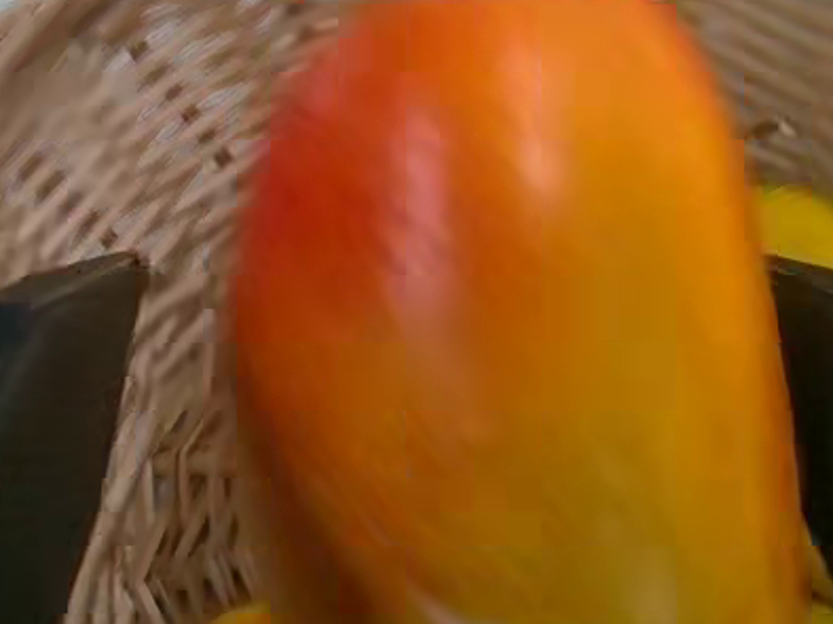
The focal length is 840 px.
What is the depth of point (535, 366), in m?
0.067
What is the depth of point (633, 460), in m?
0.065
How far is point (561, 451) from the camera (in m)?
0.065
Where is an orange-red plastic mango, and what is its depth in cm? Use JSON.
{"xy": [516, 426], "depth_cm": 6.6}
